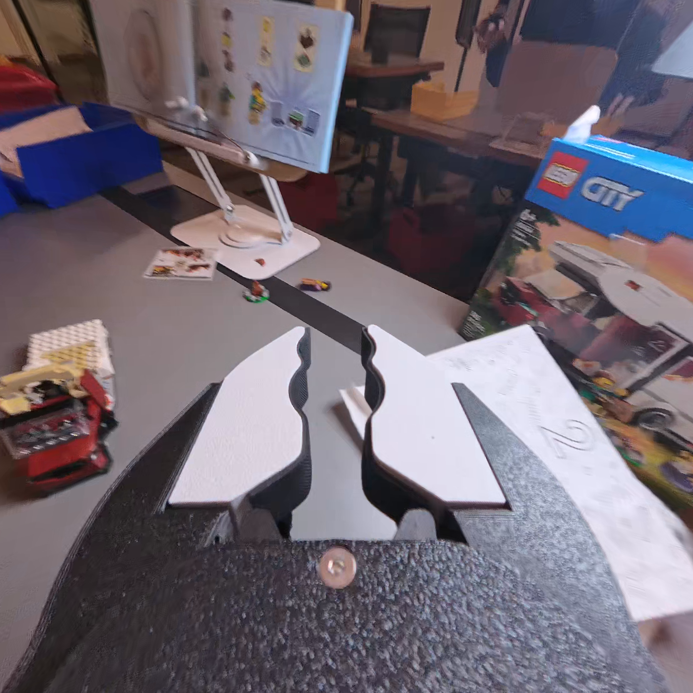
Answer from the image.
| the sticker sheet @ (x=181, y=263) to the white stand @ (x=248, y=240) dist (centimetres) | 11.1 |
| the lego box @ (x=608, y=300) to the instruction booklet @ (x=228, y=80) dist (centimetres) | 43.7 |
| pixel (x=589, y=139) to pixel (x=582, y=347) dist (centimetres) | 17.9 |
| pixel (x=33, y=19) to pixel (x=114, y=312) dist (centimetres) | 677.8 |
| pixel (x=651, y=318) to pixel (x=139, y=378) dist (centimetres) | 47.2 |
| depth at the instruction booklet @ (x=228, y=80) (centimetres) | 33.9 |
